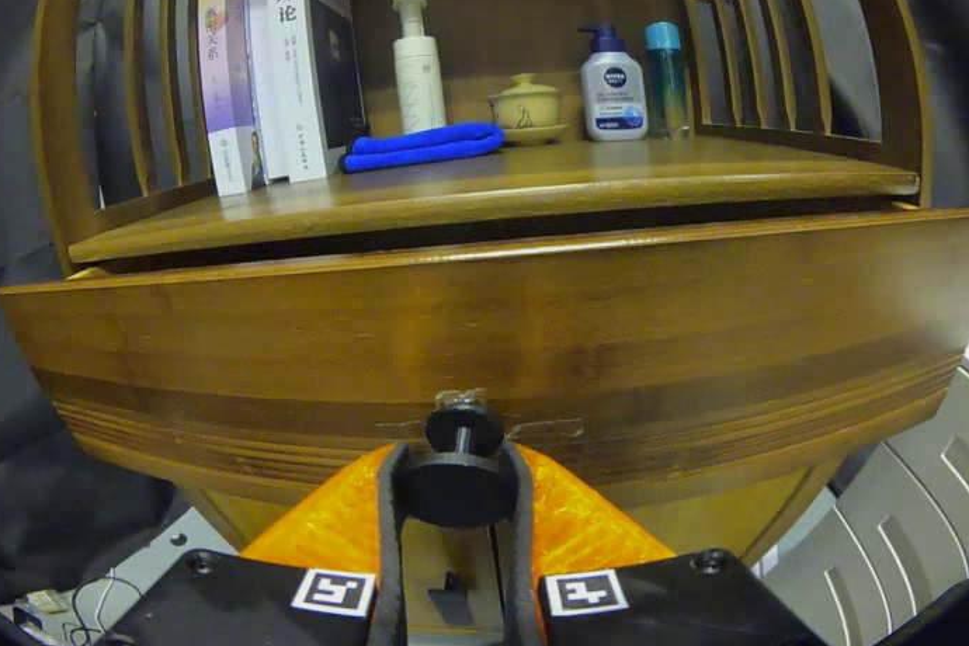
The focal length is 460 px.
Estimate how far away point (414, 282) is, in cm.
14.6
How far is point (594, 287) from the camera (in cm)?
14.0
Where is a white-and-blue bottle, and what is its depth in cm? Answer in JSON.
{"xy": [612, 86], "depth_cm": 39.1}
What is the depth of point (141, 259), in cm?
22.5
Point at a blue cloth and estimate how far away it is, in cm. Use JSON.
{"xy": [469, 138], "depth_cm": 36.1}
